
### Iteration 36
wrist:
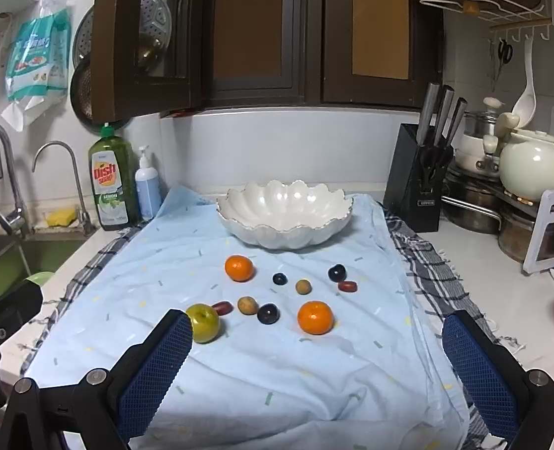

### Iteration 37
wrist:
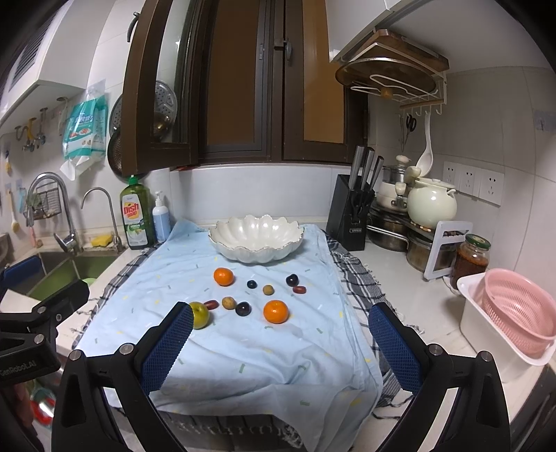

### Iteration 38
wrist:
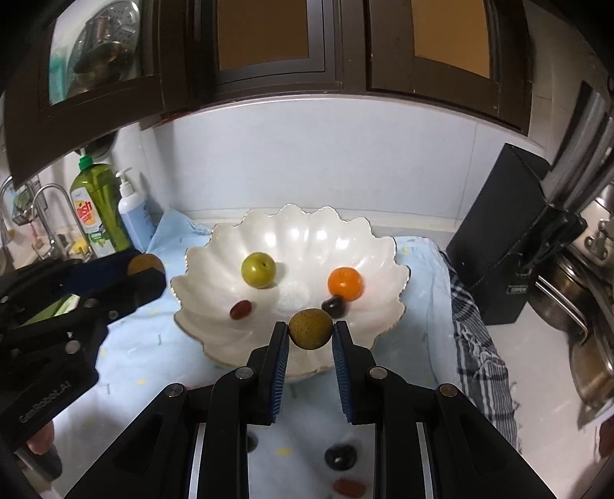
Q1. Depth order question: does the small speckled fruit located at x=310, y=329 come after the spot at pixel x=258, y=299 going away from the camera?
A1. nope

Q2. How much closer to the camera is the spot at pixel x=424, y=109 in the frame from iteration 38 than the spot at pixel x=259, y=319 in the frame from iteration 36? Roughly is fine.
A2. 5 inches

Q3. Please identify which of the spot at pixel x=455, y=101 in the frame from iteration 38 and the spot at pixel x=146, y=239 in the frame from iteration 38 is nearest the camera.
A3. the spot at pixel x=455, y=101 in the frame from iteration 38

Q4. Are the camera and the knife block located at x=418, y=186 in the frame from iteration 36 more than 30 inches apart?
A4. nope

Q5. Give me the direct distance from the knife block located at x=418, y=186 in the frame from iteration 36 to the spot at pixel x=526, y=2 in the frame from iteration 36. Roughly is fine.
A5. about 19 inches

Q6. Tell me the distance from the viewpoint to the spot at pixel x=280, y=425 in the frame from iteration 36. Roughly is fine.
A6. about 10 inches

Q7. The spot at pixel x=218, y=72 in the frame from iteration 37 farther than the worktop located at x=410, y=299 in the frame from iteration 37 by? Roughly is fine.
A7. about 10 inches

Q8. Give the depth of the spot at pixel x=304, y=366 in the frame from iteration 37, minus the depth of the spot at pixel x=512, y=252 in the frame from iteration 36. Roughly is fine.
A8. -9 inches

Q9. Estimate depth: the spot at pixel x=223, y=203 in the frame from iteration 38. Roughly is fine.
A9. about 16 inches

